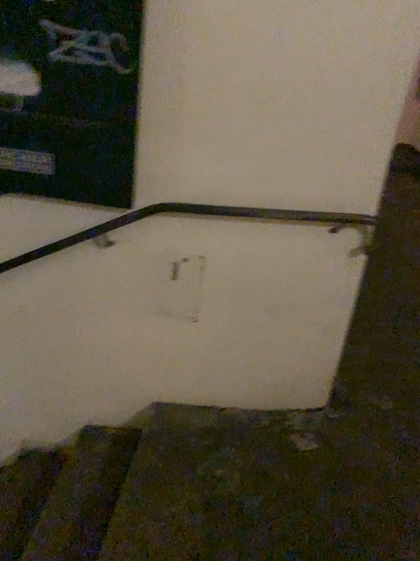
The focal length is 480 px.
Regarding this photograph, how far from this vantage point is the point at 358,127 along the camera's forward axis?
155 centimetres

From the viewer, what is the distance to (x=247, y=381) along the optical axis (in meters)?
1.99

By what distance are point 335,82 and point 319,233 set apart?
50 centimetres

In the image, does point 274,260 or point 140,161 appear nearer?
point 140,161

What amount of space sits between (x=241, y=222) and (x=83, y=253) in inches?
23.8

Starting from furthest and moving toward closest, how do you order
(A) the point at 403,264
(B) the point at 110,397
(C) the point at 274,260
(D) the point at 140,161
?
1. (A) the point at 403,264
2. (B) the point at 110,397
3. (C) the point at 274,260
4. (D) the point at 140,161

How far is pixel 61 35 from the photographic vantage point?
143 cm

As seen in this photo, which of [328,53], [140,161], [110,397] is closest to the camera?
[328,53]

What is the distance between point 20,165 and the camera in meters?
1.61

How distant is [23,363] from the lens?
2038mm

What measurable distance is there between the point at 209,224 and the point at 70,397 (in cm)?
102

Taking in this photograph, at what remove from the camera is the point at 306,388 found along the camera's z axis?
78.5 inches

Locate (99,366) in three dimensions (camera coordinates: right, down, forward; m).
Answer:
(-0.47, 0.36, 2.01)

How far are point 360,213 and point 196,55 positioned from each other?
76 cm

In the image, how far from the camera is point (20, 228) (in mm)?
1770

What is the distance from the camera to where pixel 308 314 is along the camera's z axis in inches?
73.0

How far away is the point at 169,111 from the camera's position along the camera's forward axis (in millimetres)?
1572

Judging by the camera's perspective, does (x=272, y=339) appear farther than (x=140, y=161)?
Yes

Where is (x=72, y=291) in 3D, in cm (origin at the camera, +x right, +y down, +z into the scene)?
(-54, 4, 187)

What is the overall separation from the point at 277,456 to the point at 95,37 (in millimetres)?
1561

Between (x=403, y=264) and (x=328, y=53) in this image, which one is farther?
(x=403, y=264)

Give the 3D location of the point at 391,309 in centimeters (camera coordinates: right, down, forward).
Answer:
(114, 18, 299)

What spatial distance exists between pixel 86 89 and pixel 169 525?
55.2 inches
